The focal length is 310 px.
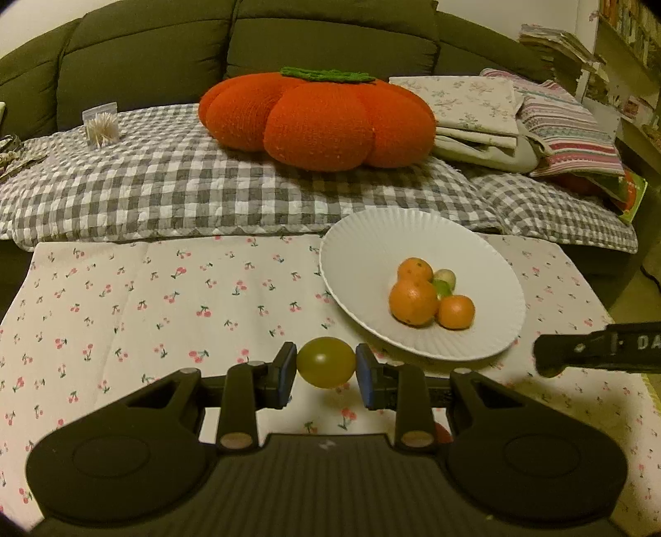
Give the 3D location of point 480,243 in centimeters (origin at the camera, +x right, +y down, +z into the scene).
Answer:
(18.4, -4.2, 33.4)

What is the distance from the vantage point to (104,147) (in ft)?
1.302

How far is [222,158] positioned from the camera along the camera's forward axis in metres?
0.365

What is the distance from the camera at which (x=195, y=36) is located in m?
0.581

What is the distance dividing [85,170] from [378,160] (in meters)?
0.413

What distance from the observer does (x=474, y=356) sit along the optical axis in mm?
212

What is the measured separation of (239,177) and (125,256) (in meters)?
0.169

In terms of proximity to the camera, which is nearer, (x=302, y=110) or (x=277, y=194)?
(x=302, y=110)

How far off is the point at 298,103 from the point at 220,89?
15.1cm

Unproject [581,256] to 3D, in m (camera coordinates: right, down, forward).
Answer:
(0.543, -0.046, 0.488)

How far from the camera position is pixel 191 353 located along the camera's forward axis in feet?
0.766

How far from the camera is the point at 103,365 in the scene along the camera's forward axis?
20.6 centimetres

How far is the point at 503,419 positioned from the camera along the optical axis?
0.061 meters

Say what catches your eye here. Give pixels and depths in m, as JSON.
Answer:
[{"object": "white ribbed plate", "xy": [355, 248], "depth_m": 0.319}, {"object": "dark green sofa", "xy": [145, 50], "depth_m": 0.561}, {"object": "smooth yellow-green fruit", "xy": [326, 362], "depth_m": 0.144}, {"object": "cherry-print cloth", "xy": [165, 298], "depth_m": 0.273}, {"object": "grey checked quilt", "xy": [165, 190], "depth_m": 0.325}, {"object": "orange persimmon-shaped cushion", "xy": [318, 120], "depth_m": 0.311}]

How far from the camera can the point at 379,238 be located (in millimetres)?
341

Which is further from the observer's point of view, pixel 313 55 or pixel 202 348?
pixel 313 55

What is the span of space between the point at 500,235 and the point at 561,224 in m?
0.204

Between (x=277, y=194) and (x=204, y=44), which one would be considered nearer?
(x=277, y=194)
